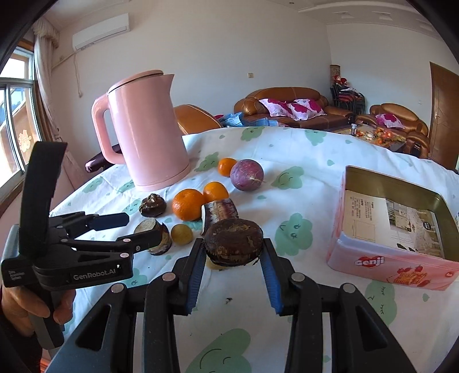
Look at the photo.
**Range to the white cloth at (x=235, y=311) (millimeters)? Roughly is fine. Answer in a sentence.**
It's about 132 millimetres away.

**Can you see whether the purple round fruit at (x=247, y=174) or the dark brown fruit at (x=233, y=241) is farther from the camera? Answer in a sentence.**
I think the purple round fruit.

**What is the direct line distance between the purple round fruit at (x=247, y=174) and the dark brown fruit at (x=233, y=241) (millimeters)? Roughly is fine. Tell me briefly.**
Roughly 164 millimetres.

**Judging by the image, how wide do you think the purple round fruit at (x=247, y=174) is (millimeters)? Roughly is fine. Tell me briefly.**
Probably around 51 millimetres.

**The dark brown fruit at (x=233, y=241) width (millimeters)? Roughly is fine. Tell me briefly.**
Probably around 36 millimetres.

